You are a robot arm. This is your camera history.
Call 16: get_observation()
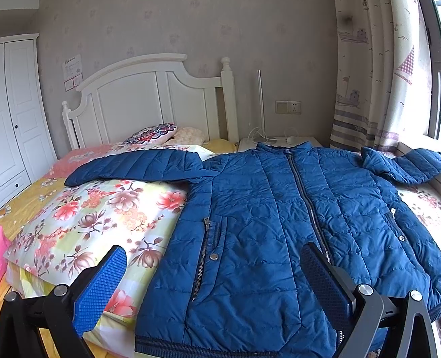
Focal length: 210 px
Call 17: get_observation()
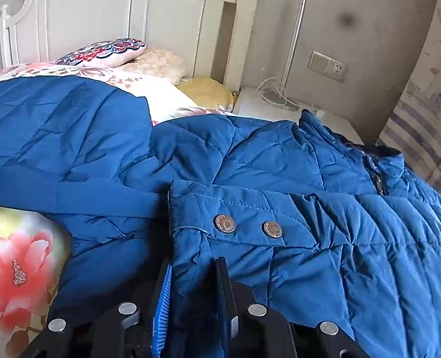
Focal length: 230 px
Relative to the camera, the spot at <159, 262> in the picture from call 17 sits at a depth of 118 millimetres.
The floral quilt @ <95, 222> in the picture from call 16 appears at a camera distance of 371 millimetres.
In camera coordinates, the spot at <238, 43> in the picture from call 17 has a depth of 819 millimetres.
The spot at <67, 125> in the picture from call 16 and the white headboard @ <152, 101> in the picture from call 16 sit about 944 millimetres from each other.
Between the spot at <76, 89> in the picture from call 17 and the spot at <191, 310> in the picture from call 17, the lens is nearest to the spot at <191, 310> in the picture from call 17.
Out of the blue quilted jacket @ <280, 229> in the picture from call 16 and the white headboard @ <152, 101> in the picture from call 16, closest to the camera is the blue quilted jacket.
